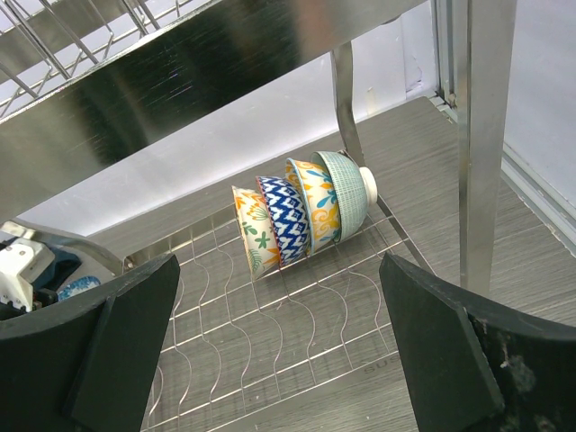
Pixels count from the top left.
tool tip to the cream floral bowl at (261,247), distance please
24 cm away.
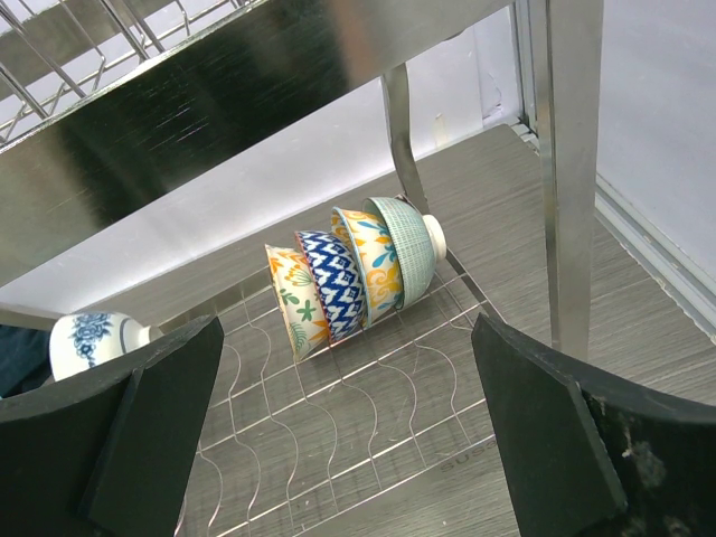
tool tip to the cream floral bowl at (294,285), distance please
23 cm away.
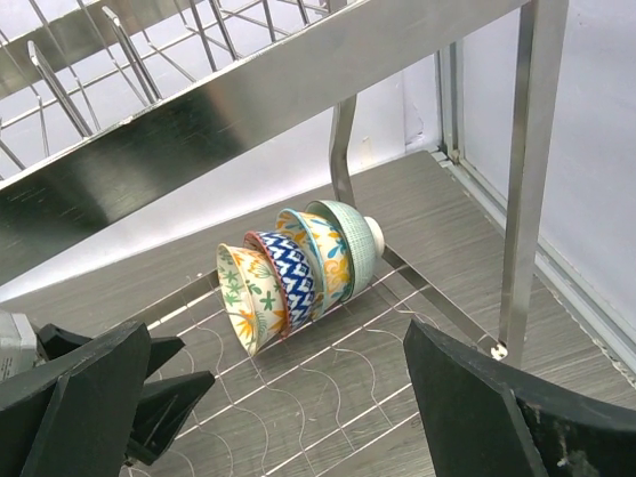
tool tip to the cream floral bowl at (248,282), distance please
28 cm away.
